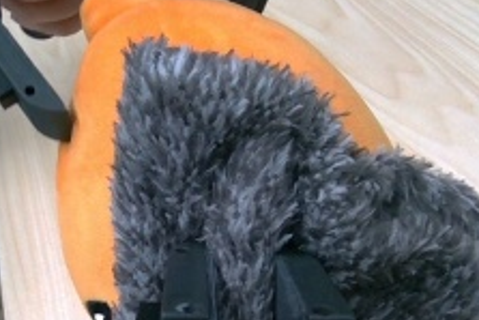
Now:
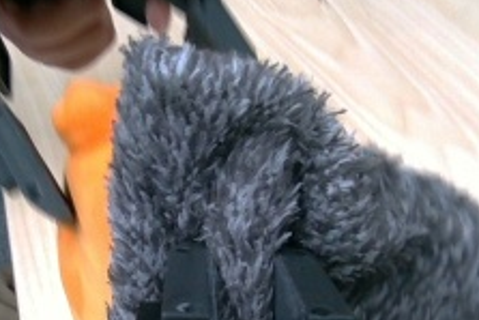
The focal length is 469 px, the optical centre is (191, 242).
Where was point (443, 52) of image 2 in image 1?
[435, 18]
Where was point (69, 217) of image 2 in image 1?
moved
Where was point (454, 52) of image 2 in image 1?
[447, 17]
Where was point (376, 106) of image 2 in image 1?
[366, 78]
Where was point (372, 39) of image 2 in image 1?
[360, 13]
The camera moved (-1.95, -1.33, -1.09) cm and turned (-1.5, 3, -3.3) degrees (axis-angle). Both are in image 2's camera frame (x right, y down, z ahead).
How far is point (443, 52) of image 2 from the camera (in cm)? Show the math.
In image 1: (435, 18)
Lens distortion: small
Without the rotation = (435, 18) rotated by (1.5, -3, 3.3) degrees = (420, 22)
Shift in y = 22 - 52 = -30 px
Pixels from centre = 22 - 242 = -220 px
Depth = (focal length × move down - pixels from centre × move ahead) / shift = (469 × (-1.33) - (-220) × (-1.09)) / (-30) = (-623.77 - 239.8) / (-30) = -863.57 / (-30) = 28.8 cm
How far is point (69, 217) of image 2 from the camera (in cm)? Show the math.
In image 1: it moved, so can't triangulate
Estimated depth ≈ 14.5 cm
